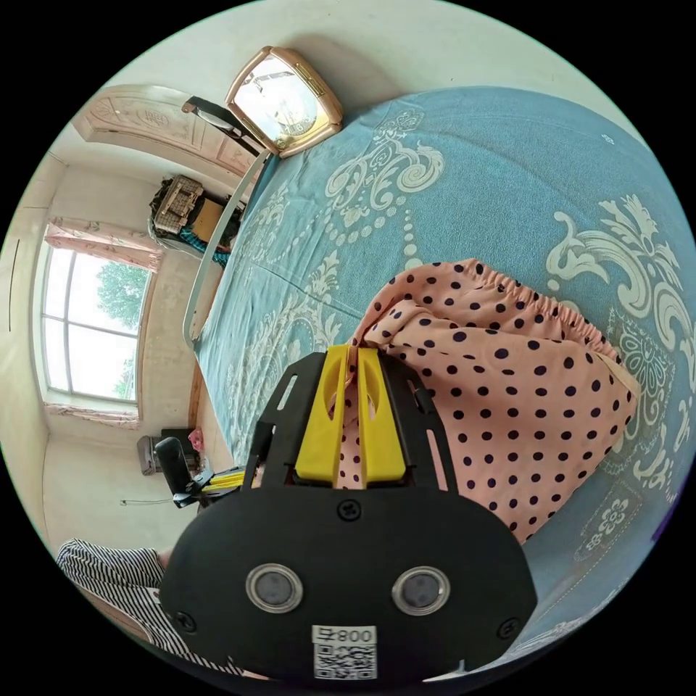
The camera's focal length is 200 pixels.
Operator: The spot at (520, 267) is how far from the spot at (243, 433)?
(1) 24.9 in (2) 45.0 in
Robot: (1) 24.9 in
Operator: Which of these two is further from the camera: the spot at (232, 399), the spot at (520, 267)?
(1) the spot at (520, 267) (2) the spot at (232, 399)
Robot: (2) the spot at (232, 399)
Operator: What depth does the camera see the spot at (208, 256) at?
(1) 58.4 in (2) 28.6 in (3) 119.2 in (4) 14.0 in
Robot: (2) 28.6 in
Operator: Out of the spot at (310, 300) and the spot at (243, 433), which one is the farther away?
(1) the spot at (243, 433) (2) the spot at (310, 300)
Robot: (1) the spot at (243, 433)
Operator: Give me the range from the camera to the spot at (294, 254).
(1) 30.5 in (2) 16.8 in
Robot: (2) 16.8 in
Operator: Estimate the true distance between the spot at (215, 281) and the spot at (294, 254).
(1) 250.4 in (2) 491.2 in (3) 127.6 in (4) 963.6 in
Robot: (3) 127.6 in
